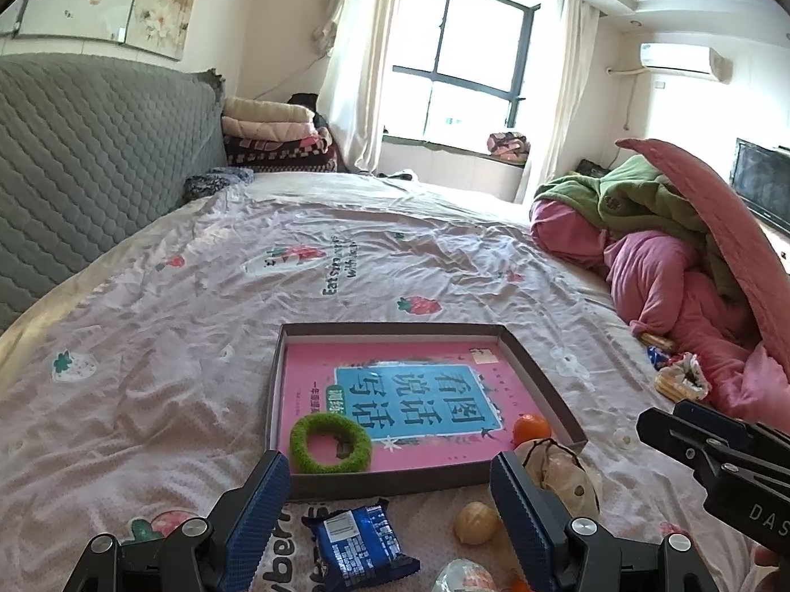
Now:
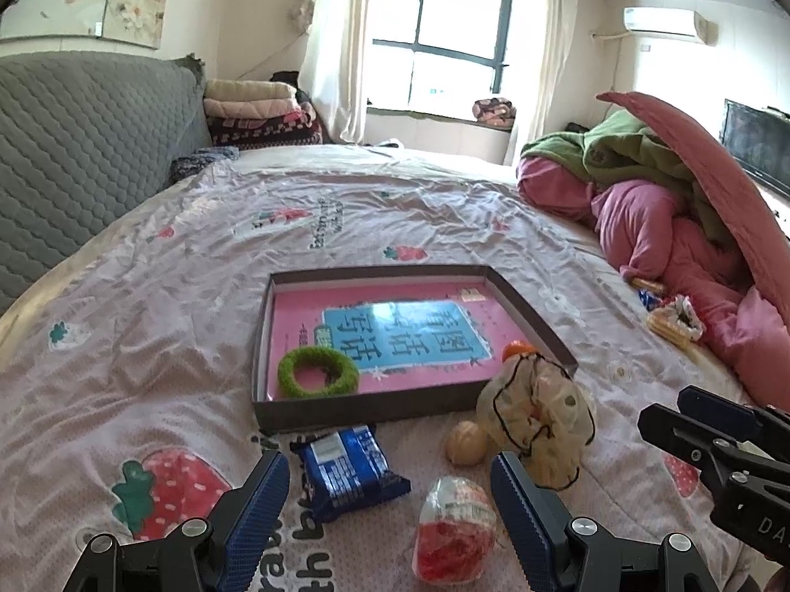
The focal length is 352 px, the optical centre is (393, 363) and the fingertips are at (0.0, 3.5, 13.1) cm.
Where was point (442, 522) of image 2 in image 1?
out of view
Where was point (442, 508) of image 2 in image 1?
out of view
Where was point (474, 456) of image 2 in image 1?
[483, 537]
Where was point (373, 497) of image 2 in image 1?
[384, 576]
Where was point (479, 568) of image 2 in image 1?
out of view
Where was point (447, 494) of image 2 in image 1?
[456, 579]
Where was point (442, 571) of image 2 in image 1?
out of view
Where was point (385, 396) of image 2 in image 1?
[397, 474]
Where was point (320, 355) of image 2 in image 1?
[333, 423]
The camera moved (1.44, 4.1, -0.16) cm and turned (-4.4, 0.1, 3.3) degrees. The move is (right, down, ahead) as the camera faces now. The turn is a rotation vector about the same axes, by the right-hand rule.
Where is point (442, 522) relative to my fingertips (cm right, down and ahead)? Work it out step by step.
Match in image 1: out of view, so can't triangulate
Depth by eye ≈ 18.6 cm
Right of the camera ≈ 2.8 cm
Down from the camera ≈ 9.1 cm
Offset = (right, down, depth) − fingertips = (2.8, 9.1, 18.6) − (0.0, 3.5, 13.1) = (2.8, 5.6, 5.5) cm
If I closed now, would that point be between the fingertips? no
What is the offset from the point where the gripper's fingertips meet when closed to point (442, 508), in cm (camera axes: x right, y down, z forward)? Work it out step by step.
Match in image 1: out of view, so can't triangulate
Depth by eye ≈ 19.4 cm
Right of the camera ≈ 2.9 cm
Down from the camera ≈ 8.5 cm
Offset = (right, down, depth) − fingertips = (2.9, 8.5, 19.4) − (0.0, 3.5, 13.1) = (2.9, 5.0, 6.3) cm
If I closed now, would that point be between the fingertips? no
